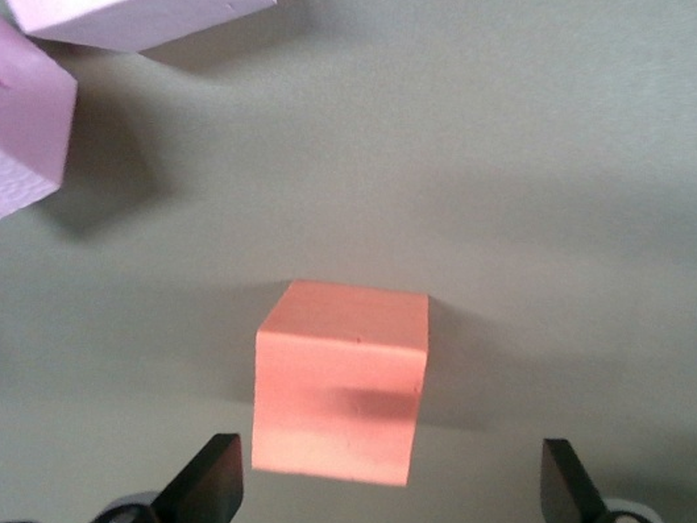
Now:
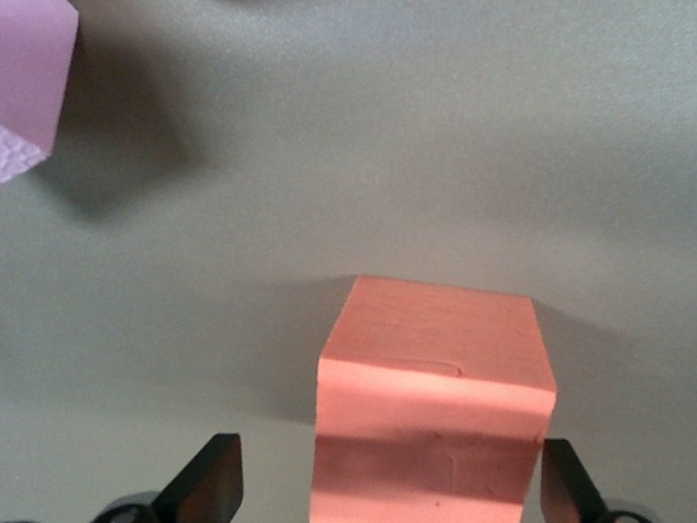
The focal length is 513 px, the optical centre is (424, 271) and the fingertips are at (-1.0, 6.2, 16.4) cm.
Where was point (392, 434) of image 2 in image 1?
[311, 388]
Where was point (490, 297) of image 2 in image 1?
[395, 294]
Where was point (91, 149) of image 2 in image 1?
[82, 184]
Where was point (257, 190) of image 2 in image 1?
[214, 214]
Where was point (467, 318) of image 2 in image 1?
[373, 307]
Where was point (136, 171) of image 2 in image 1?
[117, 200]
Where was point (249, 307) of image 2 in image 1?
[207, 307]
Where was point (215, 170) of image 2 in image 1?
[181, 199]
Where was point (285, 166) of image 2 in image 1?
[235, 196]
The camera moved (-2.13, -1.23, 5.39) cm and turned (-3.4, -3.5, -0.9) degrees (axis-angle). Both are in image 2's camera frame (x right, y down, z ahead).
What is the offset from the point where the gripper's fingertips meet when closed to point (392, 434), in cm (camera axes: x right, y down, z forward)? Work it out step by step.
Match in image 1: (311, 388)
Lens distortion: small
Corrected for the turn = (311, 388) rotated by (3.4, 3.5, 0.9) degrees = (343, 354)
Shift in y = 354 − 434 = -80 px
Pixels from centre = 354 − 271 = 83 px
Depth = (focal length × move down − pixels from centre × move ahead) / shift = (513 × (-1.23) − 83 × 5.39) / (-80) = (-630.99 − 447.37) / (-80) = -1078.36 / (-80) = 13.5 cm
Right of the camera = (x − centre x) × depth / focal length = (392 − 424) × 13.5 / 513 = -0.8 cm
Down from the camera = (y − centre y) × depth / focal length = (434 − 271) × 13.5 / 513 = 4.3 cm
Offset = (right, down, depth) − fingertips = (-0.8, 4.3, 13.5) − (-1.0, 6.2, 16.4) = (0.2, -1.9, -2.9) cm
Would the fingertips close on that exact spot? no
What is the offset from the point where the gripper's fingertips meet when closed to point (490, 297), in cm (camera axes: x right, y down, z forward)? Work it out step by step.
Match in image 1: (395, 294)
Lens distortion: small
Corrected for the turn = (395, 294) rotated by (3.4, 3.5, 0.9) degrees = (426, 263)
Shift in x = 426 − 490 = -64 px
Pixels from centre = 426 − 424 = 2 px
Depth = (focal length × move right − pixels from centre × move ahead) / shift = (513 × (-2.13) − 2 × 5.39) / (-64) = (-1092.69 − 10.78) / (-64) = -1103.47 / (-64) = 17.2 cm
Right of the camera = (x − centre x) × depth / focal length = (490 − 424) × 17.2 / 513 = 2.2 cm
Down from the camera = (y − centre y) × depth / focal length = (297 − 271) × 17.2 / 513 = 0.9 cm
Offset = (right, down, depth) − fingertips = (2.2, 0.9, 17.2) − (-1.0, 6.2, 16.4) = (3.2, -5.3, 0.8) cm
Would the fingertips close on that exact spot? no
